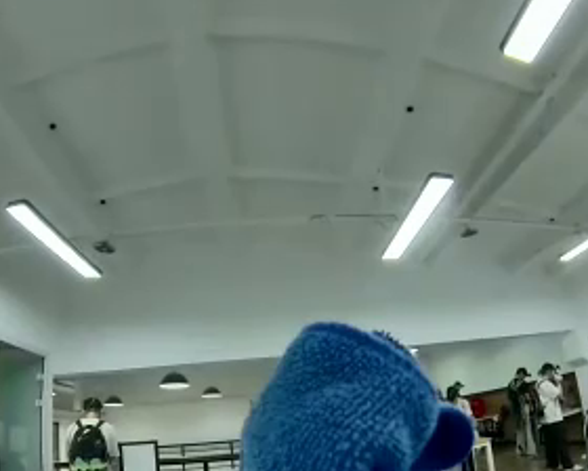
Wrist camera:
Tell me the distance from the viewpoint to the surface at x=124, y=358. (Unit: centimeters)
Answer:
342 cm
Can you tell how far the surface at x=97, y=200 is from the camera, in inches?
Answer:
128 in
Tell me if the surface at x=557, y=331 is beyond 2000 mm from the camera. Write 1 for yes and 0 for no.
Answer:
1
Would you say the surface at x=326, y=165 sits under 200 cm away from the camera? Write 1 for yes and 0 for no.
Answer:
0
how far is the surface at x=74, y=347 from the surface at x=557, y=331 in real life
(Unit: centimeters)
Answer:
709 cm
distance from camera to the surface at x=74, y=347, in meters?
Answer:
3.41 m
